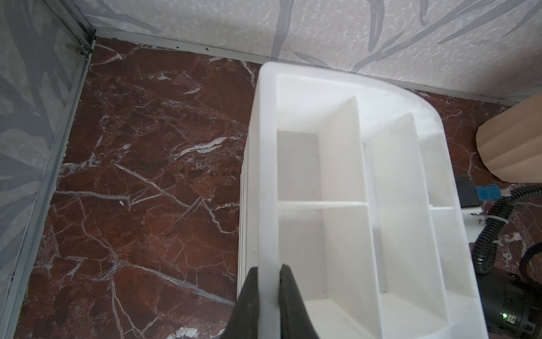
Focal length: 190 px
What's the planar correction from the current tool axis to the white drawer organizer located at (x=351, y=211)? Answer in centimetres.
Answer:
right by 5.4 cm and up by 0.8 cm
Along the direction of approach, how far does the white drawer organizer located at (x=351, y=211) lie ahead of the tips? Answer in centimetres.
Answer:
roughly 3.8 cm
